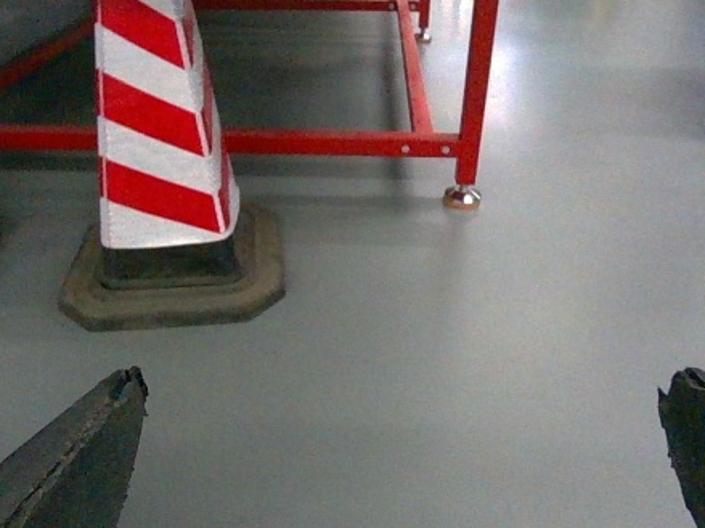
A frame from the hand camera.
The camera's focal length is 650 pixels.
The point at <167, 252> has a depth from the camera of 103.7 cm.
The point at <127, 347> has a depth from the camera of 97.6 cm.
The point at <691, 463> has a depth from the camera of 9.3 cm.
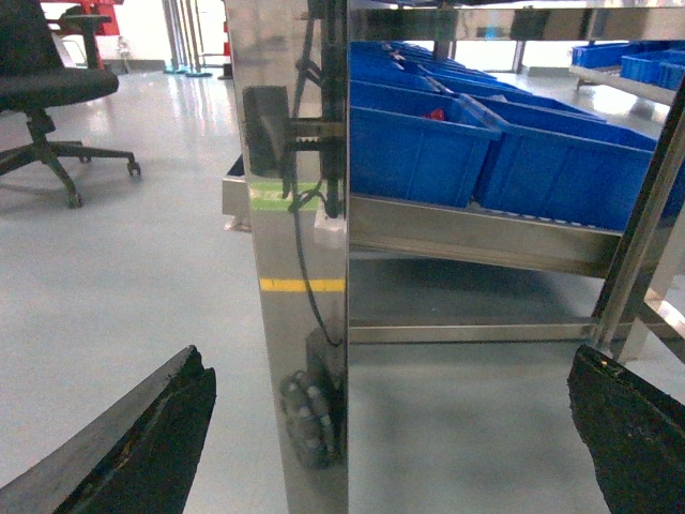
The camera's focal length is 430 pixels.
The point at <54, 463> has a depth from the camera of 6.6 cm.
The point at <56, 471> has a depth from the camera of 6.4 cm.
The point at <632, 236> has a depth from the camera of 80.7 cm.
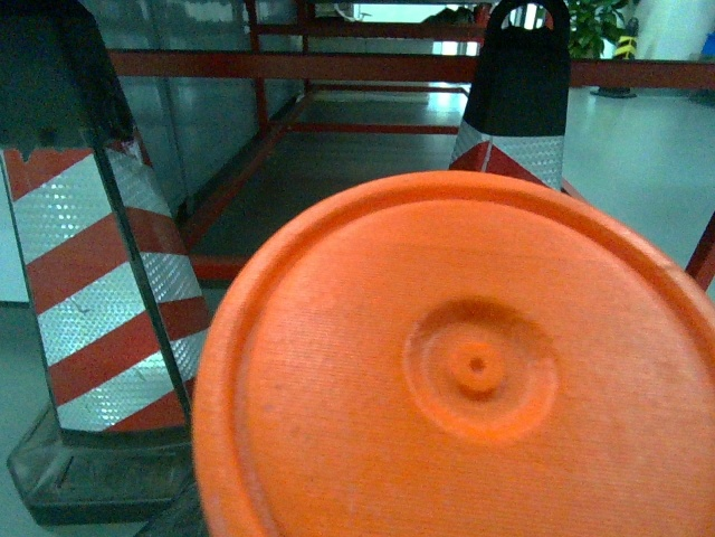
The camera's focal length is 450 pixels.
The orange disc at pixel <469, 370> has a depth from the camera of 6.9 cm.
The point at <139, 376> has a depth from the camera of 61.2 cm.
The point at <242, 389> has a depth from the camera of 7.1 cm.
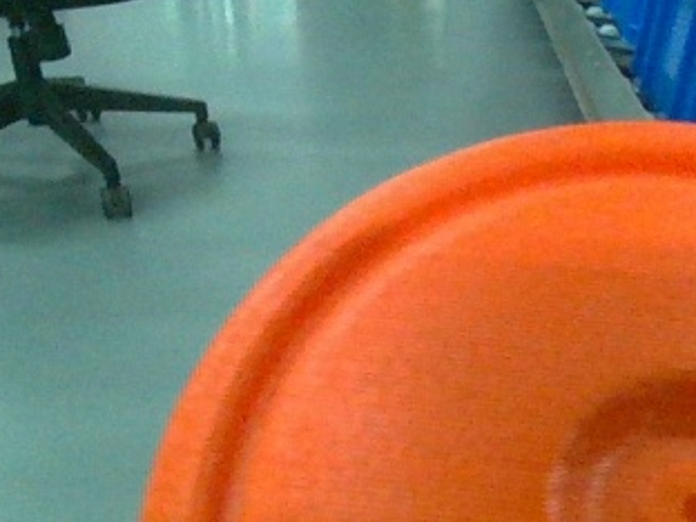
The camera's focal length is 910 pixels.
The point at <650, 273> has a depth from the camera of 8.0 cm.
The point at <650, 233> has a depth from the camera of 8.2 cm.
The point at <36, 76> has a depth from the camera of 185.8 cm.
